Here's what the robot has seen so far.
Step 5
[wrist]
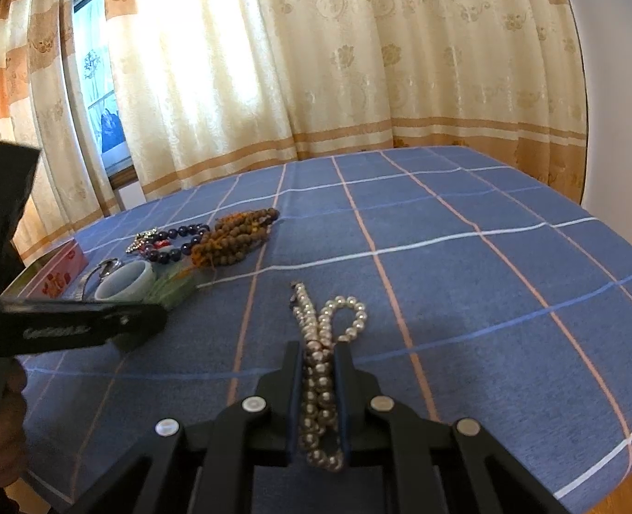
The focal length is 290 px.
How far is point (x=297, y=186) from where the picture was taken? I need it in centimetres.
Roughly 39.1 cm
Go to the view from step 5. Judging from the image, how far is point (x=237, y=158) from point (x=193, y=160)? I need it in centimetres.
Roughly 14.4 cm
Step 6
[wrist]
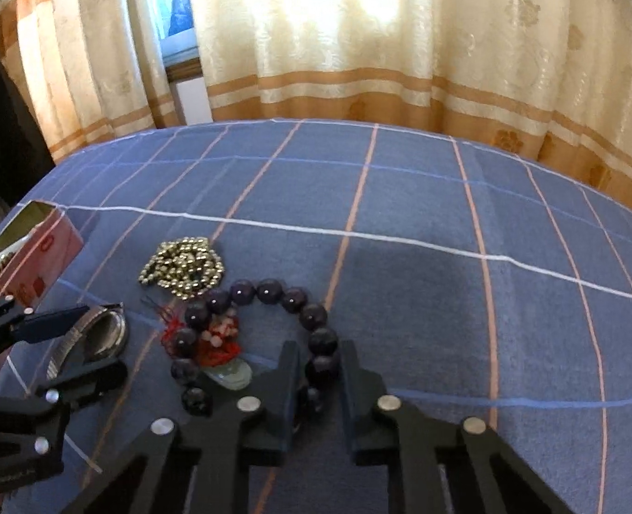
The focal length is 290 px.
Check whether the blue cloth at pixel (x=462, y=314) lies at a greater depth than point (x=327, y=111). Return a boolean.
False
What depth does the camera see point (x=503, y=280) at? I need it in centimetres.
Roughly 14.6 cm
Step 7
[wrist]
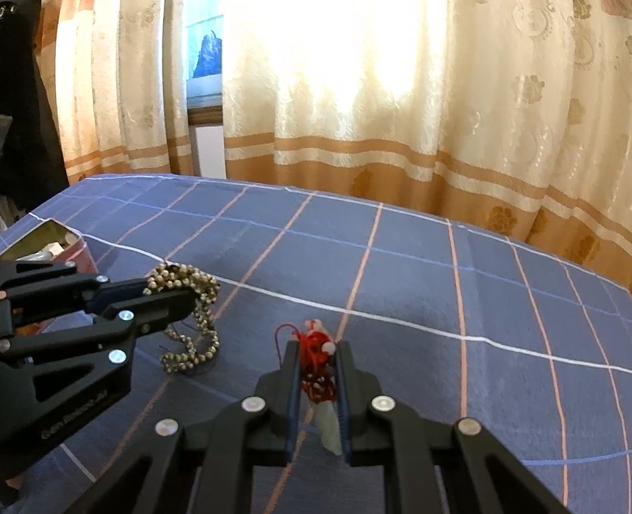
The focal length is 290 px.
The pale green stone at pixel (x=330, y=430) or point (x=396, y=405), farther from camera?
The pale green stone at pixel (x=330, y=430)
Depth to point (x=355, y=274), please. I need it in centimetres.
Roughly 24.0 cm
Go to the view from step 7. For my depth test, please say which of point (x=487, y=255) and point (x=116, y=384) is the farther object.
Point (x=487, y=255)
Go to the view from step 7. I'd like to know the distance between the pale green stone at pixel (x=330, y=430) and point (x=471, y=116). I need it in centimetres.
Roughly 66.1 cm
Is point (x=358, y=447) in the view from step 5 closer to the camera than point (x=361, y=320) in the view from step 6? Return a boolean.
True
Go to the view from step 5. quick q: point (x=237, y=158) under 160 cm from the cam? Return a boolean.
True
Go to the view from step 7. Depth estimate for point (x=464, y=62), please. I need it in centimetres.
Roughly 45.3 cm
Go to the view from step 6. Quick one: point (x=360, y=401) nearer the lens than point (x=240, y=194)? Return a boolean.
True
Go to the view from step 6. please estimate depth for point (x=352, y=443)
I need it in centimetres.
Roughly 6.2 cm
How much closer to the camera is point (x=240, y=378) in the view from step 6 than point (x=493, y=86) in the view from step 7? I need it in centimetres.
34.0 cm
